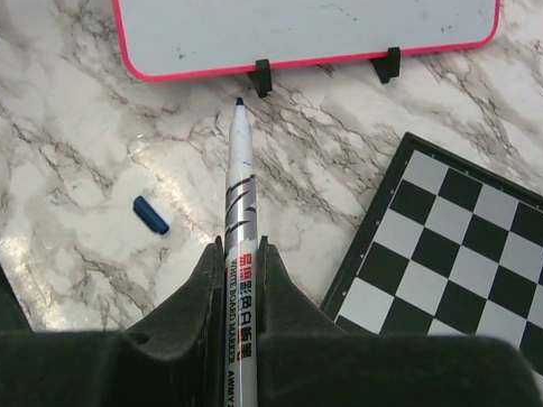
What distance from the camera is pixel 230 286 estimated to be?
4.71 inches

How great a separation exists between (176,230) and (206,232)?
0.091 ft

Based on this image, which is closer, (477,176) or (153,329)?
(153,329)

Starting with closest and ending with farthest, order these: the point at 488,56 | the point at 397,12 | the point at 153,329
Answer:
the point at 153,329
the point at 397,12
the point at 488,56

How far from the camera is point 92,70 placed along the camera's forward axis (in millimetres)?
466

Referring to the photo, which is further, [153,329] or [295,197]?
[295,197]

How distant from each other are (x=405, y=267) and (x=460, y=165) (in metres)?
0.122

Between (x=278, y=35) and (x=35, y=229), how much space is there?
294 mm

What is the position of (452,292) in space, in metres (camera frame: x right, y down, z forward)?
(0.154, 0.075, 0.376)

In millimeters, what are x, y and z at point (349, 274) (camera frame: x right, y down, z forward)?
(66, 60, 376)

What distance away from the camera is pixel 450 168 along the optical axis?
1.392 feet

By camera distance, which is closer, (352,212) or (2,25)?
(352,212)

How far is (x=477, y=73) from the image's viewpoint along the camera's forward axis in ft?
1.642

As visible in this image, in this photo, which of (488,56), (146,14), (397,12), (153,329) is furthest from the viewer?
(488,56)

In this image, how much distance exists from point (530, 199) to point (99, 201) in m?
0.406

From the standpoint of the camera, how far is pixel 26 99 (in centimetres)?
44.6

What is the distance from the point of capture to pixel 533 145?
46.7 centimetres

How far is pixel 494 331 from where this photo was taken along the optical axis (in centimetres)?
36.5

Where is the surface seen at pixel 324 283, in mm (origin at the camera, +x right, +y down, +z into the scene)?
(47, 71, 393)

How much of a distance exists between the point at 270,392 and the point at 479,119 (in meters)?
0.505

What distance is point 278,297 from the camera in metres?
0.098

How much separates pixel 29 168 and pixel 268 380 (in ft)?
1.470

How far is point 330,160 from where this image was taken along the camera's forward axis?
1.450 feet
